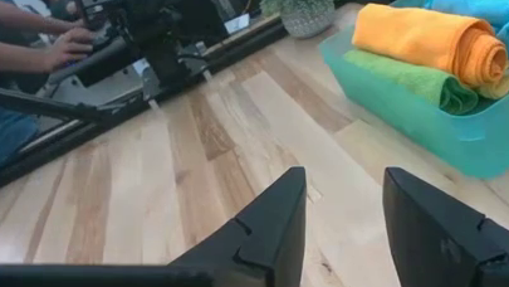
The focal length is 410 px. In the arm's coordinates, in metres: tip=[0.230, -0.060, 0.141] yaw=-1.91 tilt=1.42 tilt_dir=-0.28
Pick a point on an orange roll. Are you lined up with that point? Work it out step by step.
Orange roll: pixel (430, 37)
Where the gripper would land if it went straight down: below the image
Gap right in the image: about 0.079 m
Gap up in the image: about 0.273 m
Image right, in the arm's axes = (cos(yaw), sin(yaw)) = (cos(-1.91), sin(-1.91)) = (-0.333, -0.943)
Image up, in the arm's axes = (-sin(yaw), cos(yaw)) = (0.943, -0.333)
Move = gap right * image right + gap up * image up = 0.079 * (-0.333, -0.943) + 0.273 * (0.943, -0.333) = (0.231, -0.165) m
Target = tip + move = (0.230, -0.060) + (0.231, -0.165) = (0.461, -0.225) m
Distance to move = sqrt(0.231^2 + (-0.165)^2) = 0.284 m
Lined up (within 0.02 m)? 0.284 >= 0.02, so no
